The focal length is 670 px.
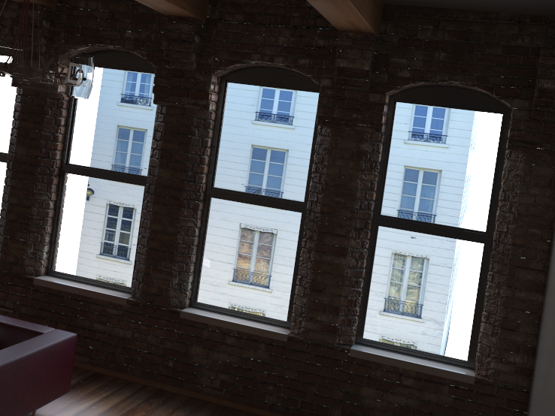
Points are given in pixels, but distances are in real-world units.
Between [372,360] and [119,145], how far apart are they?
290cm

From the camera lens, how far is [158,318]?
19.0 ft

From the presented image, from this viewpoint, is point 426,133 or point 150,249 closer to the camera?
point 426,133

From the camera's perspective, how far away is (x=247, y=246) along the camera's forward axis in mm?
5712

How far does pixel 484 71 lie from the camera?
15.9 feet

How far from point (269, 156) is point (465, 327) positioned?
2.08m

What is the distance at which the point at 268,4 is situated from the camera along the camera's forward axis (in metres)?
5.31

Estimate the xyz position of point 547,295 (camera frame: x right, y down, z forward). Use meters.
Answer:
(1.88, 0.61, 4.69)

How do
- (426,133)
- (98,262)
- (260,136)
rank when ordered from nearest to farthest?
(426,133)
(260,136)
(98,262)

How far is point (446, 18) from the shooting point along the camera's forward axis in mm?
4912

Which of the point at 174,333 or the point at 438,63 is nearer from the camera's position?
the point at 438,63

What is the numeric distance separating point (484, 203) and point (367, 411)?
186cm

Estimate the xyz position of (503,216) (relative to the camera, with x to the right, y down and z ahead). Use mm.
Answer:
(1687, 64, 4963)

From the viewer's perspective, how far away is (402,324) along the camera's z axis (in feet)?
17.6

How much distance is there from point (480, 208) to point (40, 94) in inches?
156

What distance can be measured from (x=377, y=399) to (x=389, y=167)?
181 cm

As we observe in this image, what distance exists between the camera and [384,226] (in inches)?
210

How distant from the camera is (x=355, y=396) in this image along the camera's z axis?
533cm

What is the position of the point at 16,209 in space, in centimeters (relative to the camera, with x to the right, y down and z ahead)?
(-240, 1, 618)

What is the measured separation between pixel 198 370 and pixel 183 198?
1444 mm

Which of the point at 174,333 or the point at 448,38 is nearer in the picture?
the point at 448,38

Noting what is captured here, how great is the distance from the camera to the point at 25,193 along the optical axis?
20.2ft

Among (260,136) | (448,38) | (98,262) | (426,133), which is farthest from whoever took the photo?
(98,262)
